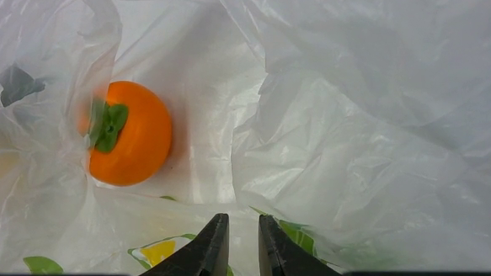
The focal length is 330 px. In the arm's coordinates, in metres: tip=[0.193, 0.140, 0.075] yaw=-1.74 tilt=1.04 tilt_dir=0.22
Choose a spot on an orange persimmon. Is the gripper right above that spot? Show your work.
Orange persimmon: at (130, 134)
Going straight down, the gripper lands at: (304, 214)
Offset right in the image: about -0.120 m
Offset up in the image: about 0.058 m
Image right, in the arm's axes = (cos(yaw), sin(yaw)) = (cos(-1.74), sin(-1.74)) = (-0.168, -0.986)
Image up, in the arm's axes = (-sin(yaw), cos(yaw)) = (0.986, -0.168)
Move = offset right * image right + offset up * image up = -0.120 * (-0.168, -0.986) + 0.058 * (0.986, -0.168) = (0.077, 0.109) m
Target = tip + move = (0.193, 0.140) + (0.077, 0.109) = (0.270, 0.249) m
Distance to move = sqrt(0.077^2 + 0.109^2) = 0.133 m
Lined up (within 0.02 m)? 0.133 >= 0.02, so no
